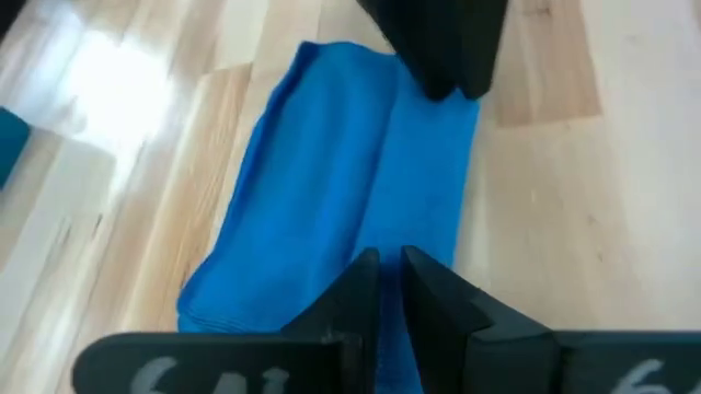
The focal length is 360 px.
the blue towel near 352,181 horizontal side vs hand	left
the blue towel near 352,181 z-depth	6 in
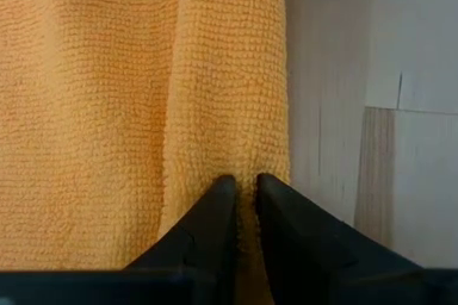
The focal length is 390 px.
the orange towel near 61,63 horizontal side vs hand	left
the orange towel z-depth	5 in
